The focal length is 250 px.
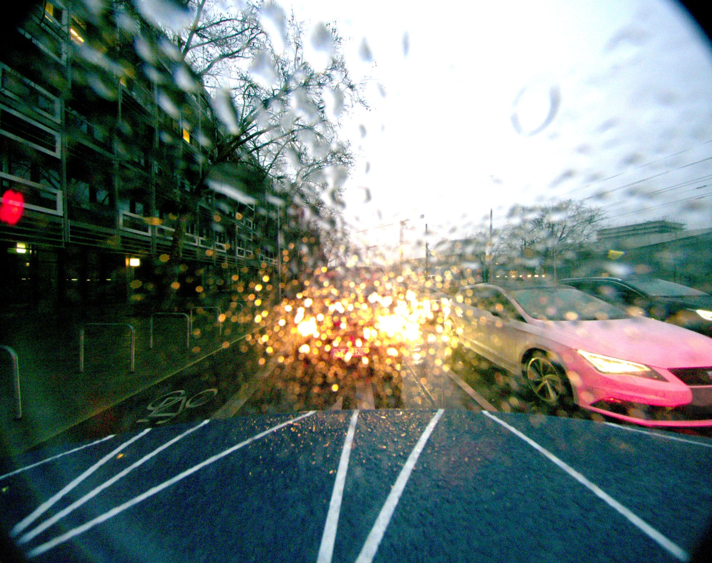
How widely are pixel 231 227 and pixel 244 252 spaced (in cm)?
316

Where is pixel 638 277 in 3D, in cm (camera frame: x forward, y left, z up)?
(3647, -4101, 99)

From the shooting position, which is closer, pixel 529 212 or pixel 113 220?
pixel 113 220

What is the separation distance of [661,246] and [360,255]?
49175mm

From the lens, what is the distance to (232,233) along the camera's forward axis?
29818 mm

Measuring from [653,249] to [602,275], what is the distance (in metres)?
8.12

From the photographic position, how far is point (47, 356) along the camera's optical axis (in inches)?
223

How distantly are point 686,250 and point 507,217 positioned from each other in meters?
39.4

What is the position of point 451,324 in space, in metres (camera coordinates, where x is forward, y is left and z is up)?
(5.37, -2.02, -0.86)

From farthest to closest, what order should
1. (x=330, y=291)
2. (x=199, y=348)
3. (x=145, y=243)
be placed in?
(x=145, y=243)
(x=199, y=348)
(x=330, y=291)

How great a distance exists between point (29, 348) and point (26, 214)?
7347mm

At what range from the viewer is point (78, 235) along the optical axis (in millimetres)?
12610

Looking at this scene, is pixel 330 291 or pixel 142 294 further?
pixel 142 294

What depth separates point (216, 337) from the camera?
7.79m

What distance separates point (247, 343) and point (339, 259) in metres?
48.7

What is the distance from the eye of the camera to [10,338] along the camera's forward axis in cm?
728

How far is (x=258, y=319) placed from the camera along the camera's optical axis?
1170cm

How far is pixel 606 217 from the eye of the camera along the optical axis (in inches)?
2191

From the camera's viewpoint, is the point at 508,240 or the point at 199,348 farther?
the point at 508,240

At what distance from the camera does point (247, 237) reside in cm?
3165

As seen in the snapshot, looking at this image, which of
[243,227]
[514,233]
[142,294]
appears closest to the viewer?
[142,294]

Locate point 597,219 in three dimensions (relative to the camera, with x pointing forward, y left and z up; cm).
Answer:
(5642, -5415, 1466)

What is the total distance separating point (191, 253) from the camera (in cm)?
2004
